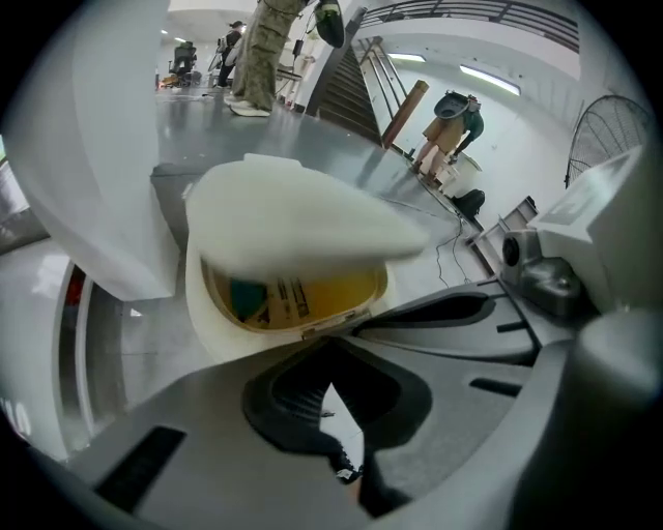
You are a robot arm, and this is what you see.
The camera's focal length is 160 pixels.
Question: What's the distance from my viewpoint to point (x=415, y=137) in feet? Leave out the unit.
Answer: 9.2

Question: Check the photo: how much farther is point (x=442, y=202) than point (x=231, y=133) in feet? Leave out the unit.
Answer: 3.1

Question: If you measured from the camera, would point (x=420, y=288) or point (x=399, y=144) be closer?
Answer: point (x=420, y=288)

Question: Quick one: depth of point (x=455, y=237) in feet? Leave out the unit.
Answer: 4.5

